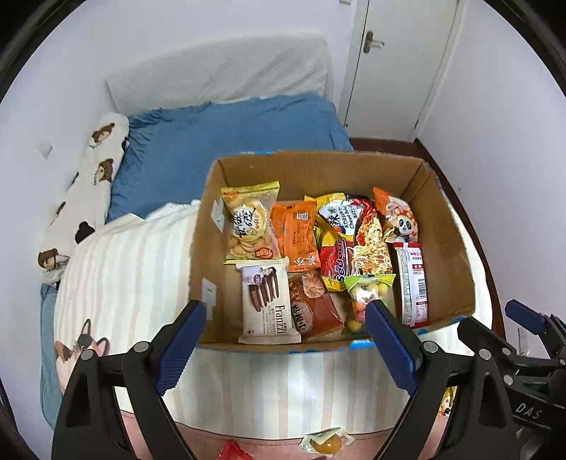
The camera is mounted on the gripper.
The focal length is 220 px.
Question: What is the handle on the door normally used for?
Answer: Opening and closing the door.

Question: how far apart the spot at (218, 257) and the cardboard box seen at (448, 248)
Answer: About 13 inches

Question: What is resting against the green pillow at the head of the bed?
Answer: The pillow is white, not green.

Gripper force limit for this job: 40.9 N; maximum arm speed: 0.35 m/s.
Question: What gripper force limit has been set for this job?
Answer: 40.9 N

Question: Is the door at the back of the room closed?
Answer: Yes, the door at the back of the room is closed.

